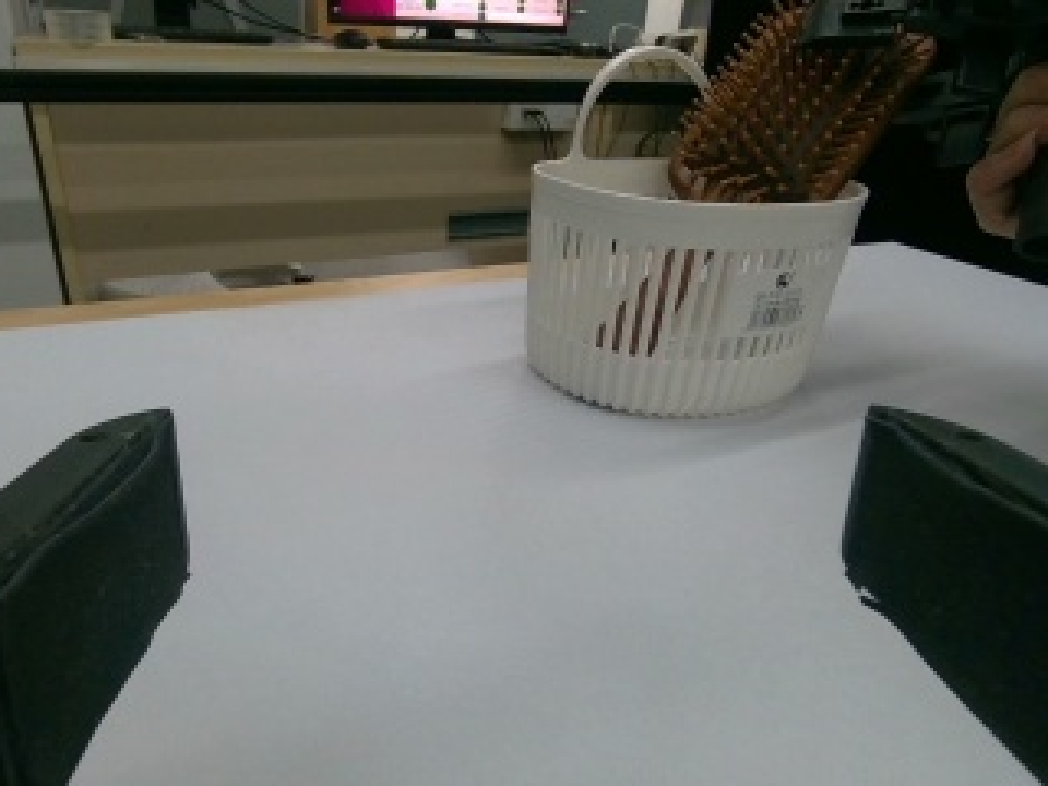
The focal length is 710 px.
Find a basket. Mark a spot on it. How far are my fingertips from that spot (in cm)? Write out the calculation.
Where the fingertips would meet: at (497, 440), depth ≈ 11.4 cm
Basket: at (692, 296), depth ≈ 30.1 cm
Forward = object depth - fingertip depth = 30.1 - 11.4 = 18.7 cm
Right of the fingertips ≈ 9.9 cm
Down from the fingertips ≈ -4.9 cm
Total distance = √(forward² + right² + down²) = √(18.7² + 9.9² + (-4.9)²) = 21.7 cm
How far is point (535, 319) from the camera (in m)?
0.356
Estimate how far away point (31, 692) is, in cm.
6.2
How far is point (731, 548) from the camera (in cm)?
25.0
